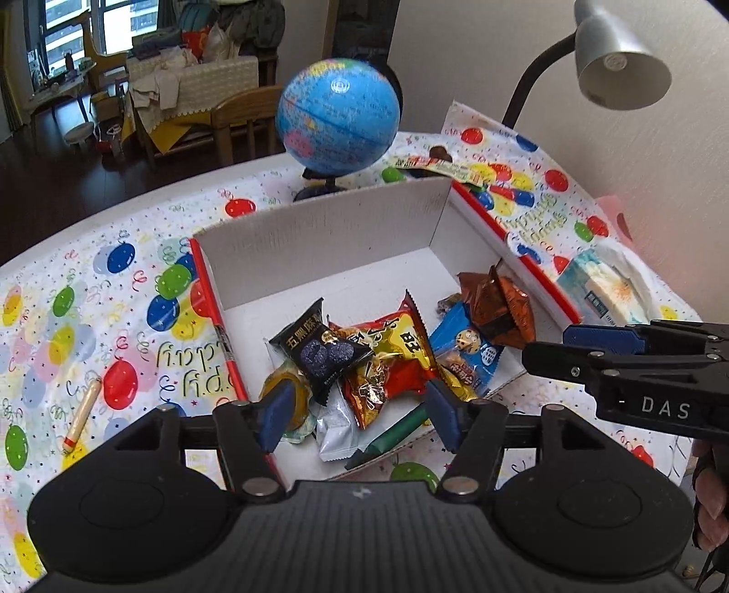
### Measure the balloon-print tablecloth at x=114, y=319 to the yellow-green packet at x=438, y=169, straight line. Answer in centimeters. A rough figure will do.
50 cm.

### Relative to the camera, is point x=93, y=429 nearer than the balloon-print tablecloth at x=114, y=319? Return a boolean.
True

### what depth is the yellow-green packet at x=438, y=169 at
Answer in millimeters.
512 mm.

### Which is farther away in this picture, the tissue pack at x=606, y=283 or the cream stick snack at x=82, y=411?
The tissue pack.

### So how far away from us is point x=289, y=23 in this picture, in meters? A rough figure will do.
1.40 m.

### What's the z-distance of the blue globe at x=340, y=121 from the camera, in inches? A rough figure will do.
12 in.

